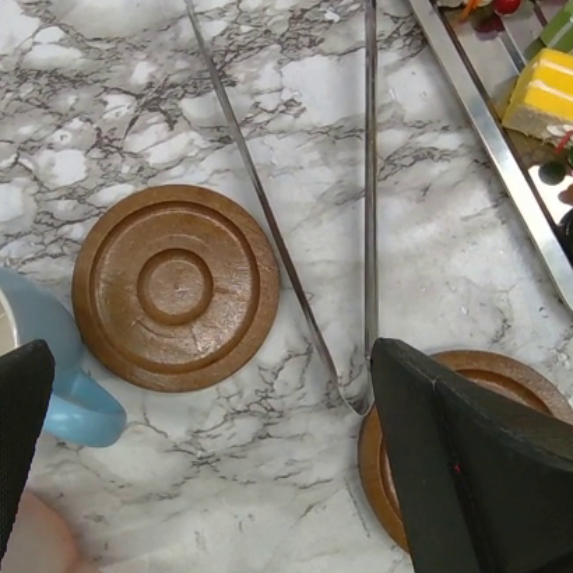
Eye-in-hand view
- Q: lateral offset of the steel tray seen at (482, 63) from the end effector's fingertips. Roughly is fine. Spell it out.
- Right by one hundred forty-three millimetres
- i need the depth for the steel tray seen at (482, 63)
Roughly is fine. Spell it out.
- Two hundred ninety-eight millimetres
